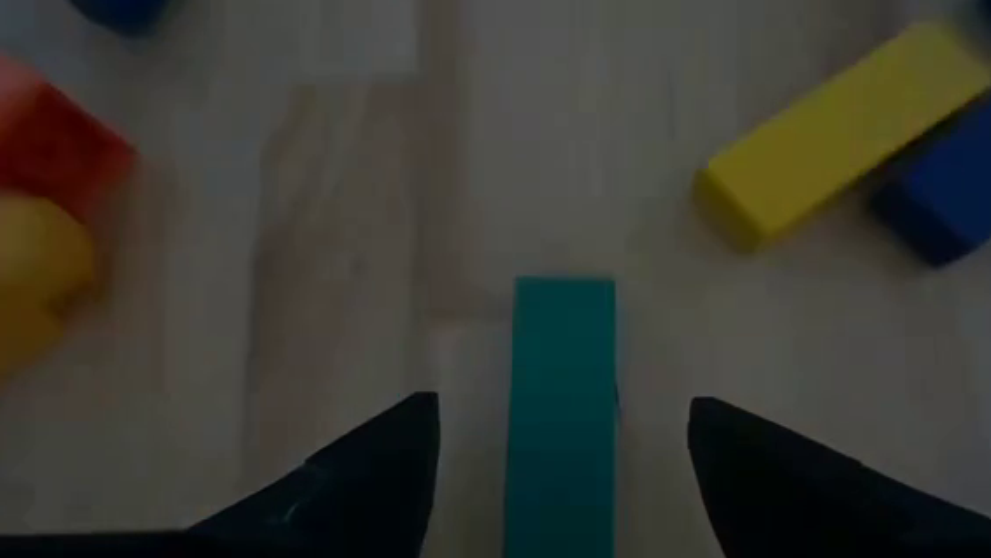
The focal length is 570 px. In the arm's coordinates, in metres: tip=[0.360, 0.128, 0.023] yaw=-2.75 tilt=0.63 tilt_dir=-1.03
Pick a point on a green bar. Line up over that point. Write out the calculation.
Green bar: at (562, 430)
Where the gripper would land: (572, 421)
Error right in the picture ~ -0.002 m
Error up in the picture ~ -0.001 m
Picture right, in the arm's axes = (cos(yaw), sin(yaw)) = (cos(-2.75), sin(-2.75)) = (-0.924, -0.382)
Picture up, in the arm's axes = (-sin(yaw), cos(yaw)) = (0.382, -0.924)
Move = error right * picture right + error up * picture up = -0.002 * (-0.924, -0.382) + (-0.001) * (0.382, -0.924) = (0.001, 0.002) m
New position = tip + move = (0.360, 0.128) + (0.001, 0.002) = (0.361, 0.130) m
Distance to move = sqrt(0.001**2 + 0.002**2) = 0.002 m
Lined up already (within 0.02 m)? 0.002 < 0.02, so yes
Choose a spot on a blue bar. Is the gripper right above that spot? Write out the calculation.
Blue bar: at (981, 157)
Where the gripper would land: (572, 421)
Error right in the picture ~ 0.101 m
Error up in the picture ~ 0.064 m
Picture right, in the arm's axes = (cos(yaw), sin(yaw)) = (cos(-2.75), sin(-2.75)) = (-0.924, -0.382)
Picture up, in the arm's axes = (-sin(yaw), cos(yaw)) = (0.382, -0.924)
Move = error right * picture right + error up * picture up = 0.101 * (-0.924, -0.382) + 0.064 * (0.382, -0.924) = (-0.069, -0.098) m
New position = tip + move = (0.360, 0.128) + (-0.069, -0.098) = (0.291, 0.030) m
Distance to move = sqrt((-0.069)**2 + (-0.098)**2) = 0.120 m
Lined up (within 0.02 m)? 0.120 >= 0.02, so no
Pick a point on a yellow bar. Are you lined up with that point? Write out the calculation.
Yellow bar: at (837, 128)
Where the gripper would land: (572, 421)
Error right in the picture ~ 0.068 m
Error up in the picture ~ 0.073 m
Picture right, in the arm's axes = (cos(yaw), sin(yaw)) = (cos(-2.75), sin(-2.75)) = (-0.924, -0.382)
Picture up, in the arm's axes = (-sin(yaw), cos(yaw)) = (0.382, -0.924)
Move = error right * picture right + error up * picture up = 0.068 * (-0.924, -0.382) + 0.073 * (0.382, -0.924) = (-0.035, -0.093) m
New position = tip + move = (0.360, 0.128) + (-0.035, -0.093) = (0.325, 0.035) m
Distance to move = sqrt((-0.035)**2 + (-0.093)**2) = 0.099 m
Lined up (within 0.02 m)? 0.099 >= 0.02, so no
